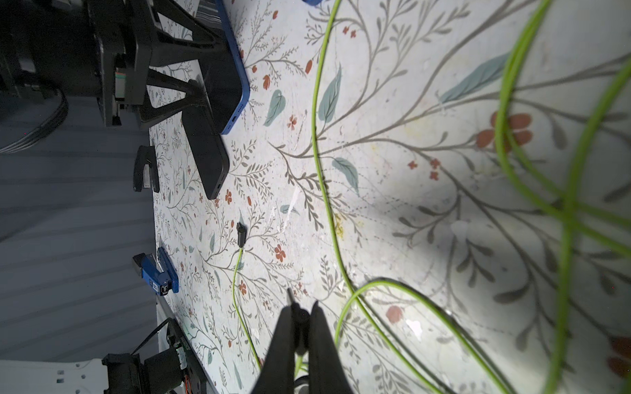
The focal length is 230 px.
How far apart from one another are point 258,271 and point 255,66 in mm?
180

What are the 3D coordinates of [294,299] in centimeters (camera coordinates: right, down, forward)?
(-1.8, 7.7, 18.9)

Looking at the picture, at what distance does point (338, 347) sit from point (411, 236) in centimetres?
9.2

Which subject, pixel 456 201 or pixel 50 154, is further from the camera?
pixel 50 154

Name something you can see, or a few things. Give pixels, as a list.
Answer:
- black earphone plug (290, 297)

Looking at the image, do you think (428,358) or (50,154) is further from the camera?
(50,154)

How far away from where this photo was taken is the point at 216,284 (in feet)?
1.007

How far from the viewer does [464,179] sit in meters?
0.099

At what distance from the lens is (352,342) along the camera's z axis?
0.149 m

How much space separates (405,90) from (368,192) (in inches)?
2.02

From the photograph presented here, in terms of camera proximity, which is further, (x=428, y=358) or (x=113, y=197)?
(x=113, y=197)

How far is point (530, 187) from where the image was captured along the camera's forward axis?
85mm

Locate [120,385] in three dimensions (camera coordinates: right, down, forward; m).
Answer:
(-0.307, 0.277, 0.358)

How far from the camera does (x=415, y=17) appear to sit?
10.6 cm

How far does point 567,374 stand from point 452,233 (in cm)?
5.2

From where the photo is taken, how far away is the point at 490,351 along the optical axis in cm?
9.8

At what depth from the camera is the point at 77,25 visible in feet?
0.472

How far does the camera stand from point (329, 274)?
0.159 m
